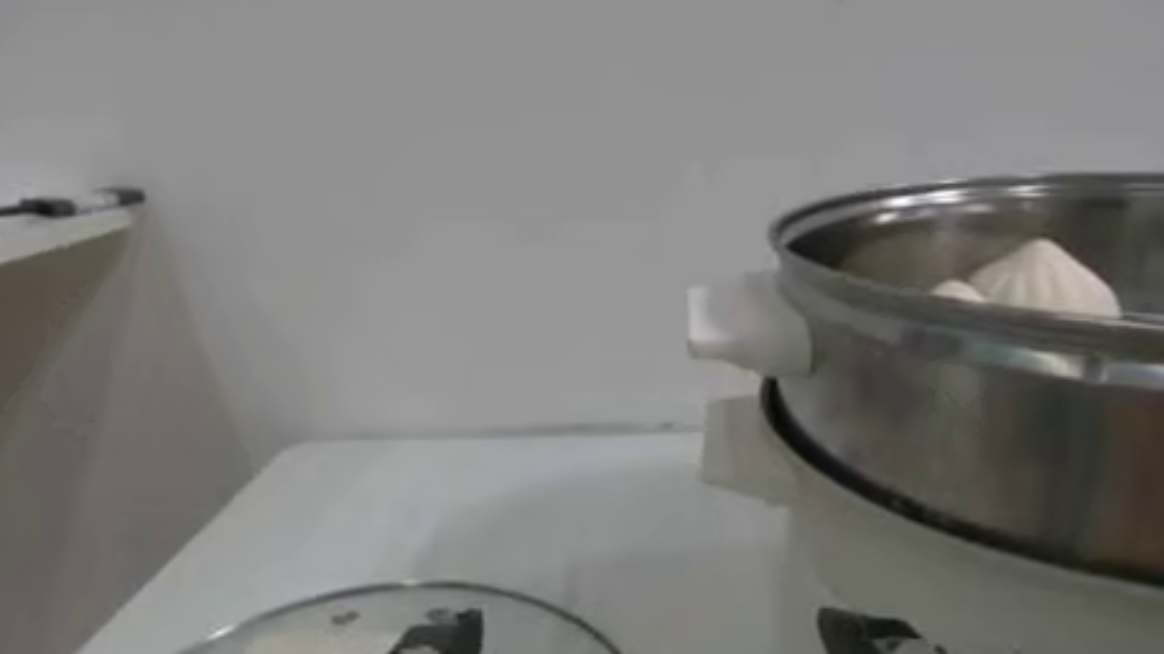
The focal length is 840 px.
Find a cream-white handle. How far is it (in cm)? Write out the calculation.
Pixel: (745, 327)
Endpoints: (688, 324), (806, 324)
Size in pixels = 806 - 688 = 118 px
Actual size ≈ 4.6 cm
Distance from the camera = focal length * actual size / size in pixels = 840 * 4.6 / 118 = 32.7 cm
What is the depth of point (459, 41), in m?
0.609
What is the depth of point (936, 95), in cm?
59.2
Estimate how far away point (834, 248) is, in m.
0.401
